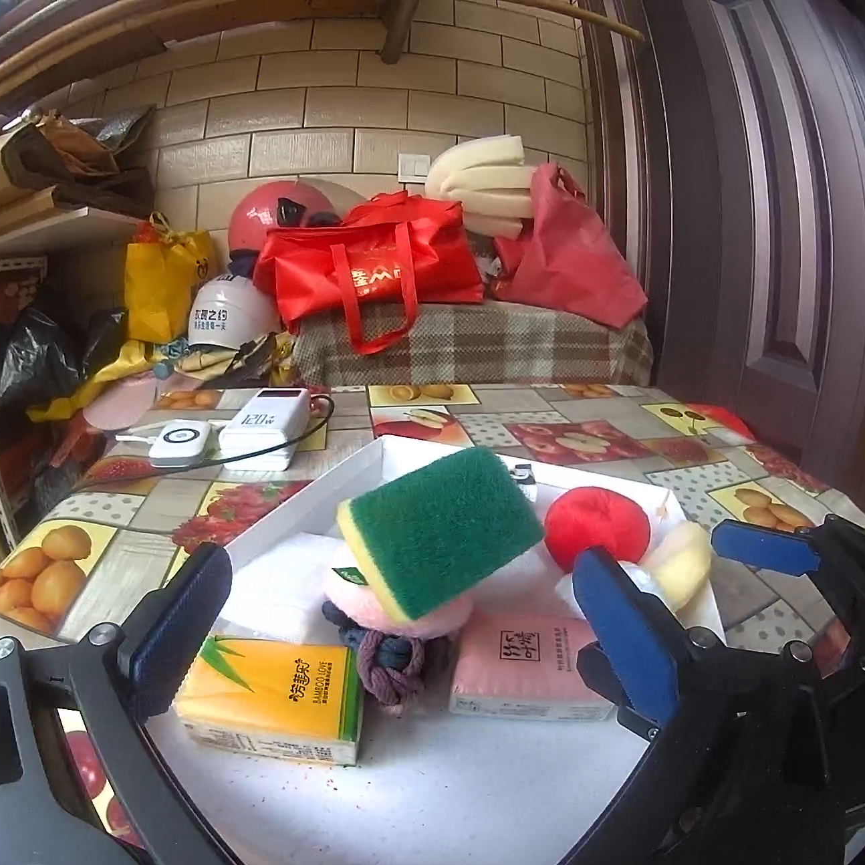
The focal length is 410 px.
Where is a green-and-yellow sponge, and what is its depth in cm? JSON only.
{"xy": [427, 535], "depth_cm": 11.9}
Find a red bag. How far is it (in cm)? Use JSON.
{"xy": [398, 245], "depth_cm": 65.4}
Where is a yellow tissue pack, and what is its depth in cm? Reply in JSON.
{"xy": [267, 698], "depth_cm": 12.7}
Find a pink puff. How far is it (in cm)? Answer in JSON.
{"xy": [353, 599], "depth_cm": 14.8}
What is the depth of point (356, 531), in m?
0.115
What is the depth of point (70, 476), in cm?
67.1
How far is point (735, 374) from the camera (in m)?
0.703
